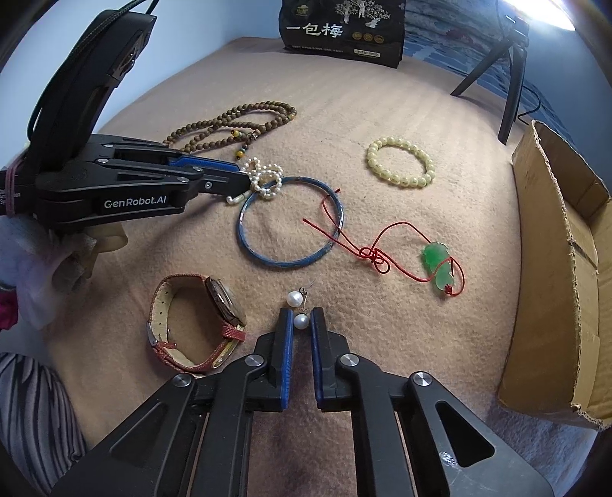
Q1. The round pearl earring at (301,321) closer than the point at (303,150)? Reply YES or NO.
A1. YES

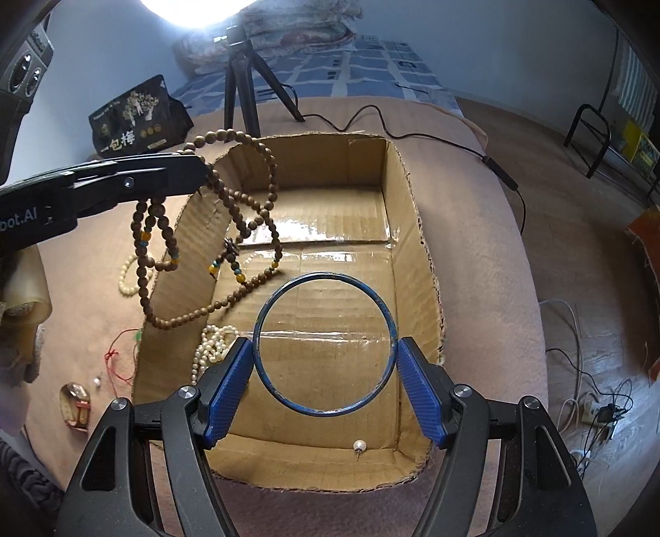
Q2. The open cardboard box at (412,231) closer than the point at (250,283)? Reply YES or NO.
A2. YES

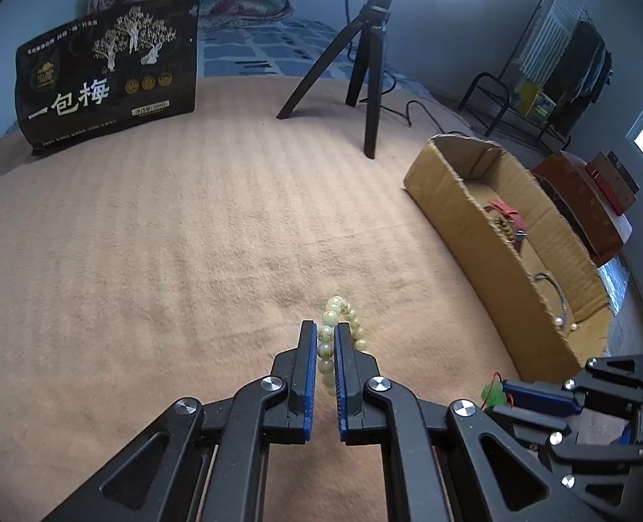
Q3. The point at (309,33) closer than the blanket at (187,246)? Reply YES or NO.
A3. NO

